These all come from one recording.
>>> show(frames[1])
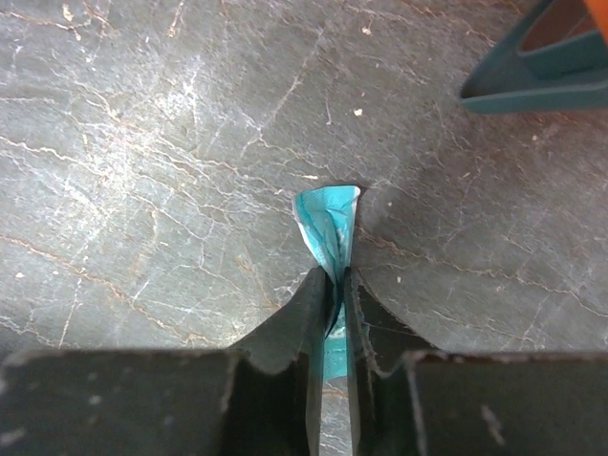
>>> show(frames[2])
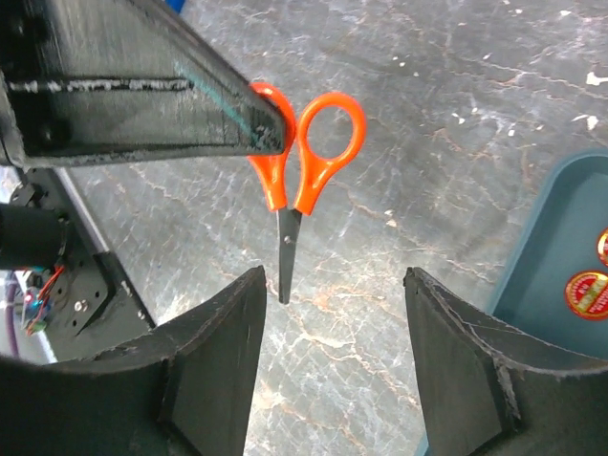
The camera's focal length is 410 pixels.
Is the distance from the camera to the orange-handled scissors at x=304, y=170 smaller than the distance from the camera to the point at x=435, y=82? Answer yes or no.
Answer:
yes
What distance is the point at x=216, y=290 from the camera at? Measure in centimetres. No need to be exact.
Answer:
34 centimetres
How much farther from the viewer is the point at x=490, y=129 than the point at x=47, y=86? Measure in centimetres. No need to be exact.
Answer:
11 centimetres
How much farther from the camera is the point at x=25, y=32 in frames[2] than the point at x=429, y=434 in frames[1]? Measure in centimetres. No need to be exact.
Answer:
9 centimetres
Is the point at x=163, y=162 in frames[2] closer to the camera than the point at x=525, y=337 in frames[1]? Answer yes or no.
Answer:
no
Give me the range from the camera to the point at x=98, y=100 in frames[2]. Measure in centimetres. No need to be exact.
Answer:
14 centimetres
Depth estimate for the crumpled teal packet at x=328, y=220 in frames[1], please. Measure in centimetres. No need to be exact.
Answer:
15 centimetres
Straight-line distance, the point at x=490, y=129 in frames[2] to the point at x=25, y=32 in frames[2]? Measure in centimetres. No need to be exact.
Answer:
23 centimetres
